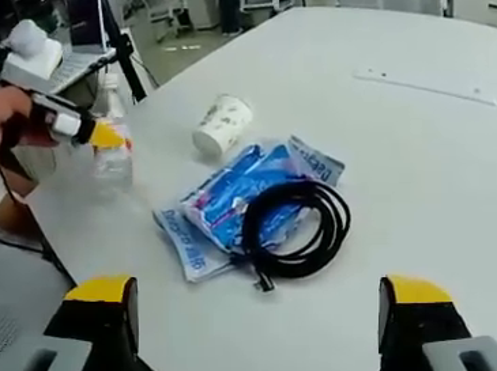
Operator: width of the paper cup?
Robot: 5.7 cm
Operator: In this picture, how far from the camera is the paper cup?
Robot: 40.9 cm
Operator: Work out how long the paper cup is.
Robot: 9.7 cm
